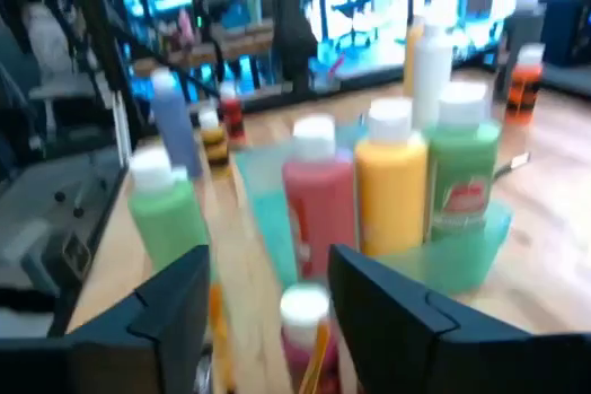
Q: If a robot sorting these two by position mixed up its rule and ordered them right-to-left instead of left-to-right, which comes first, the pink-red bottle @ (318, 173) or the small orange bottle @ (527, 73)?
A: the small orange bottle
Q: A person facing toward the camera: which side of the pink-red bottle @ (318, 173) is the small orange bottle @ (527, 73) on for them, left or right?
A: left
